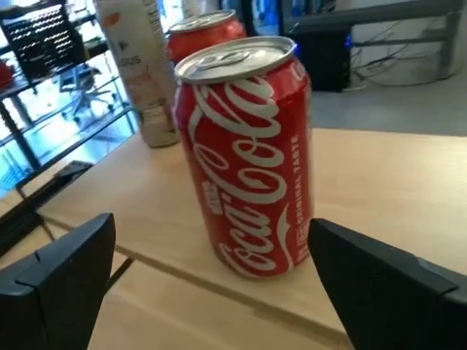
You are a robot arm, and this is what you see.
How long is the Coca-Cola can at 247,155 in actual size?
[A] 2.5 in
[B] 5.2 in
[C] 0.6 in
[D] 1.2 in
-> B
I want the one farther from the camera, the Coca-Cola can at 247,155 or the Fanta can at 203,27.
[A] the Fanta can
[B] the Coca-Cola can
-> A
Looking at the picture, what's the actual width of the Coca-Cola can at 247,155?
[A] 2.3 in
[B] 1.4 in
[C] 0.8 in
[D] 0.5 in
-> A
